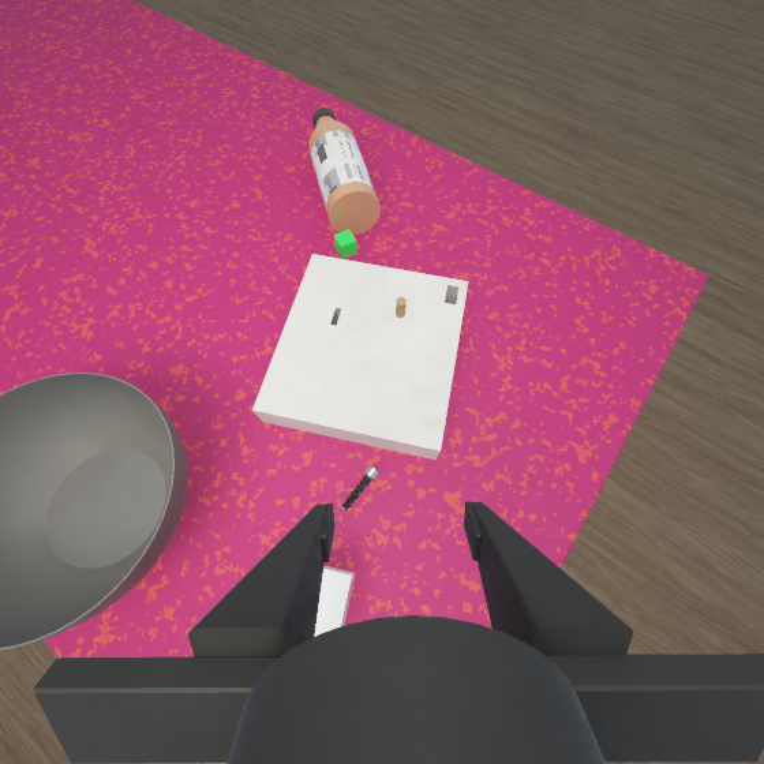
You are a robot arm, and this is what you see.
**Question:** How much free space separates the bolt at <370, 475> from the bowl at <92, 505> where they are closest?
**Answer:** 11.8 cm.

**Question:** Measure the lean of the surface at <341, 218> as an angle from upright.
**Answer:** 0 deg.

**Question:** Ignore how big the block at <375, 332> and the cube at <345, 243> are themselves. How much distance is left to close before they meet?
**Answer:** 2.7 cm.

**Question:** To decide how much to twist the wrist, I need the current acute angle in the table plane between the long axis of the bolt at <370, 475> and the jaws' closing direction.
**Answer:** 52 deg.

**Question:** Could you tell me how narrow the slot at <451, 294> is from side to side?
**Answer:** 1.1 cm.

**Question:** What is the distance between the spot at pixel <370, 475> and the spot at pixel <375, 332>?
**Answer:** 13.1 cm.

